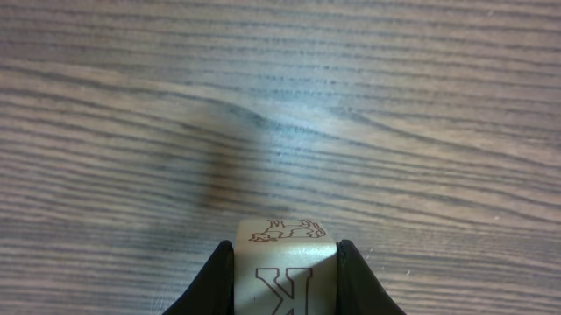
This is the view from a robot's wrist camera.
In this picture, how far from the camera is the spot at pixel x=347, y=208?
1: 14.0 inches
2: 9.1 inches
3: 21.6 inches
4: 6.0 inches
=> 4
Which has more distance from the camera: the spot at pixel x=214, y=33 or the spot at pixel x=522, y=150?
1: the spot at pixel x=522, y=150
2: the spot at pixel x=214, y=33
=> 1
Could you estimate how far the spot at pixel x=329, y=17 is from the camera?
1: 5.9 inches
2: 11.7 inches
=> 1
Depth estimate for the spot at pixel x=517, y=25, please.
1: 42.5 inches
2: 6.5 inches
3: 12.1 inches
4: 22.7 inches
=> 2
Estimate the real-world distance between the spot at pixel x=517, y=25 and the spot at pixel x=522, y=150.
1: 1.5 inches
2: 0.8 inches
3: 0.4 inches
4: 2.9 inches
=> 4
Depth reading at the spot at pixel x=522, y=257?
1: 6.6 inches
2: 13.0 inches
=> 1
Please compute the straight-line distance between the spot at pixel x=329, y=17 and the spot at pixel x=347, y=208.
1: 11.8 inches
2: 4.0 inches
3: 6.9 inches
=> 2
